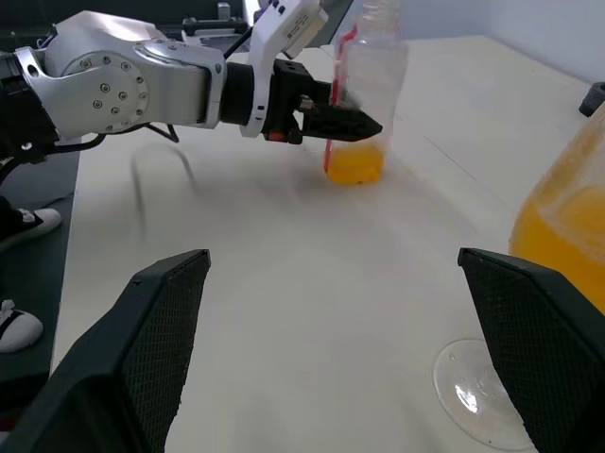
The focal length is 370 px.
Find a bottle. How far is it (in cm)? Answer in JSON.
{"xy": [371, 58], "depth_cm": 29.0}
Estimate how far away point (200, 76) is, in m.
0.273
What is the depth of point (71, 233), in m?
0.303
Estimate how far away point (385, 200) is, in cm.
34.9
